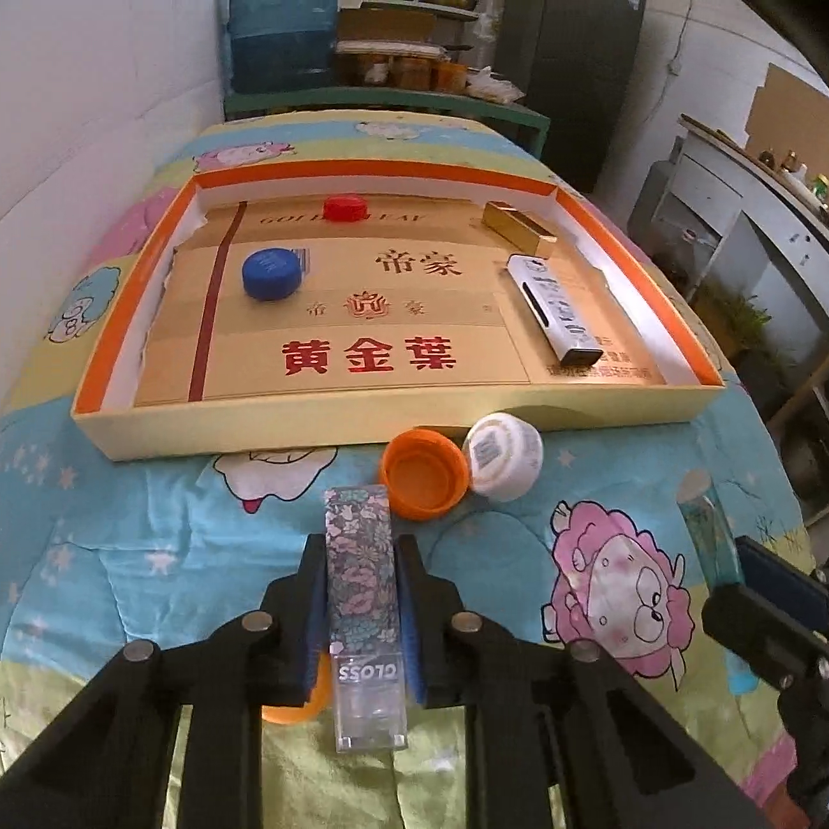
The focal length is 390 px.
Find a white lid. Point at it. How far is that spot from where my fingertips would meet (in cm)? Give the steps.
Where the fingertips would meet: at (362, 547), depth ≈ 13.1 cm
White lid: at (504, 454), depth ≈ 12.4 cm
Forward = object depth - fingertip depth = 12.4 - 13.1 = -0.7 cm
Right of the fingertips ≈ 4.7 cm
Down from the fingertips ≈ -3.2 cm
Distance = sqrt(forward^2 + right^2 + down^2) = sqrt((-0.7)^2 + 4.7^2 + (-3.2)^2) = 5.7 cm
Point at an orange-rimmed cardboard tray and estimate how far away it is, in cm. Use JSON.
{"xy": [413, 418], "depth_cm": 13.5}
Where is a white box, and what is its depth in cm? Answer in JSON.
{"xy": [557, 310], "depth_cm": 18.1}
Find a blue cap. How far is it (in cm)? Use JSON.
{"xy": [273, 273], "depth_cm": 17.4}
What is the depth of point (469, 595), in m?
0.122
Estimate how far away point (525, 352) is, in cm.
17.9
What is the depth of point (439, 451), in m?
0.138
